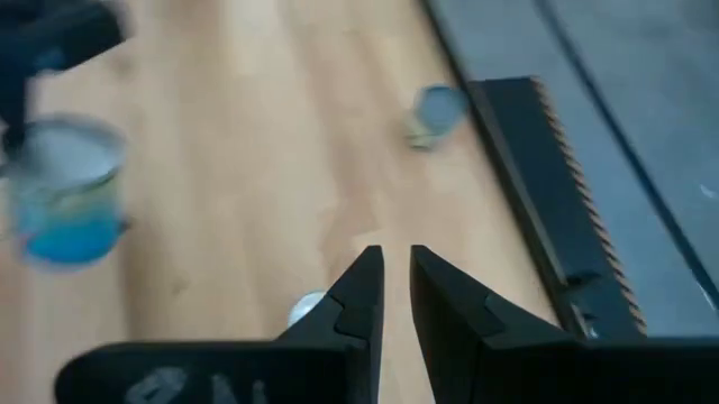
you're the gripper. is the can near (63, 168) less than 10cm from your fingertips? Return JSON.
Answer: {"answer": false}
